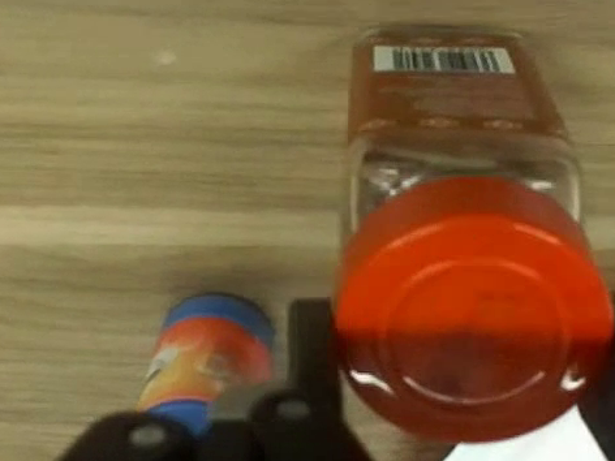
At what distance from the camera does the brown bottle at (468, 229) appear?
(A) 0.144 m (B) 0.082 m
A
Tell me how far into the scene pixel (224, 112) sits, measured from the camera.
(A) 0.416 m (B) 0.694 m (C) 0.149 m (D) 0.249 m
D
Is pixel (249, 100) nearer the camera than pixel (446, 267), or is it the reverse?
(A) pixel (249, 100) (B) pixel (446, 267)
B
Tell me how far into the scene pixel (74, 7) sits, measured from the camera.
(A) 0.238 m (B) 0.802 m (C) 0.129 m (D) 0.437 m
A
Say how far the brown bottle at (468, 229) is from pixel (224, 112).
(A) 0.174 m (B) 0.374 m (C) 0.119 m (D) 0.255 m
C
